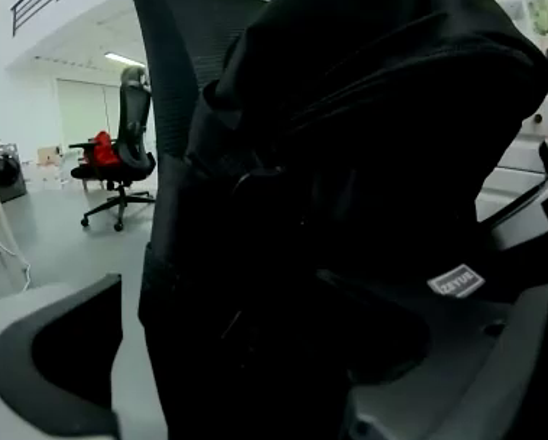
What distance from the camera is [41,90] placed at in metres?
2.127

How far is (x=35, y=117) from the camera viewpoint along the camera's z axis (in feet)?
7.142

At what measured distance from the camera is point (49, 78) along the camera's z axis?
2.221 metres

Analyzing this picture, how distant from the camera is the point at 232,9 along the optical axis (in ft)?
0.441

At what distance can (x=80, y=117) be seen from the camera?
3.194 m

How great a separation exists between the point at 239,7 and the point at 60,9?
3.749m

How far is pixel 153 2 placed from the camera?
114mm

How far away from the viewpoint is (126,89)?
1.065m

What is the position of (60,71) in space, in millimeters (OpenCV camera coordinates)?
(-4266, -2855, 2384)

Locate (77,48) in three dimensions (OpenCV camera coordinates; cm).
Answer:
(-336.3, -290.3, 204.4)

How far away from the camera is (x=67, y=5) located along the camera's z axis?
1.088 metres

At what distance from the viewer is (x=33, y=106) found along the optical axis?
81.76 inches

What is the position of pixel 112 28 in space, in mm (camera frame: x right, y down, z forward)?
(-2386, -2883, 1899)
